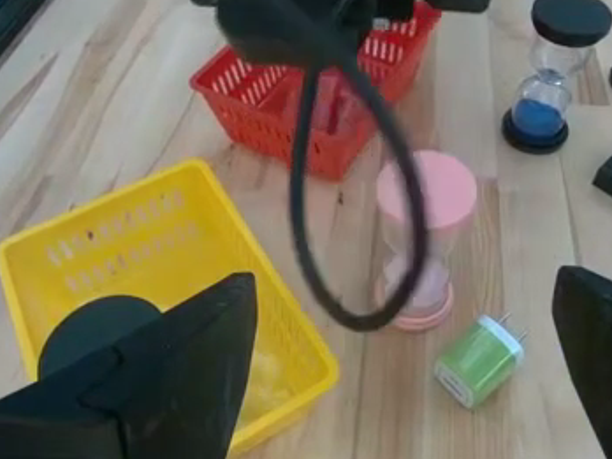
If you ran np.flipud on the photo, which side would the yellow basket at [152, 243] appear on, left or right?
left

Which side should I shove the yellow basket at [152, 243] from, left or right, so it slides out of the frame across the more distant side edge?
left

